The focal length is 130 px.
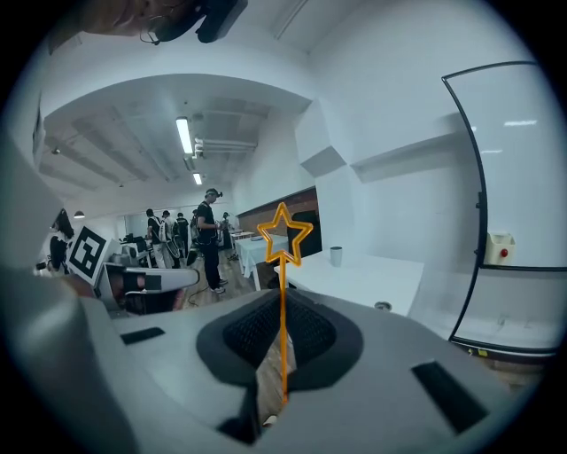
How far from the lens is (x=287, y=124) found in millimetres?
1624

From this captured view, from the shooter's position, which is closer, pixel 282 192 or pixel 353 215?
pixel 353 215

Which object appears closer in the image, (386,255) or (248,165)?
(386,255)

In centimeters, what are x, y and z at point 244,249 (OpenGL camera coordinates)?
(-54.9, -32.8, -180.6)

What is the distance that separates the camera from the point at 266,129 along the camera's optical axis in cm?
216.4

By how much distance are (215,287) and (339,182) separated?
2612 millimetres

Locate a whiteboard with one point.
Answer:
(523, 205)

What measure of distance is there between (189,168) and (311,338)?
168.80 inches

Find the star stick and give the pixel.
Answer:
(283, 297)

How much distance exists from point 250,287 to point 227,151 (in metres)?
2.88

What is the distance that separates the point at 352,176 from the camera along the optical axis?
98.4 centimetres

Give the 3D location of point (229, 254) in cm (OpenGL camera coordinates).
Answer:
(-196.7, -102.6, -449.8)

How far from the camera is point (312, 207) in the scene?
169.8cm

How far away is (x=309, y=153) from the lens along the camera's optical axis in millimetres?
1095

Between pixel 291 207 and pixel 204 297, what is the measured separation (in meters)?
2.14

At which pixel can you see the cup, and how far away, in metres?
(336,256), 0.809 metres

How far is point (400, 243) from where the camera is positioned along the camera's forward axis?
2.751 ft

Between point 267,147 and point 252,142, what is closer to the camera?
point 267,147

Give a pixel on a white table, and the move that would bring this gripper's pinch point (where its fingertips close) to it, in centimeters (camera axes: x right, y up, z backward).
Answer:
[381, 283], offset (49.3, -23.4, -44.8)

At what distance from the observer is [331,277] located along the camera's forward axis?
0.71 metres

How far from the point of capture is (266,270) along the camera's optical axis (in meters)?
2.72
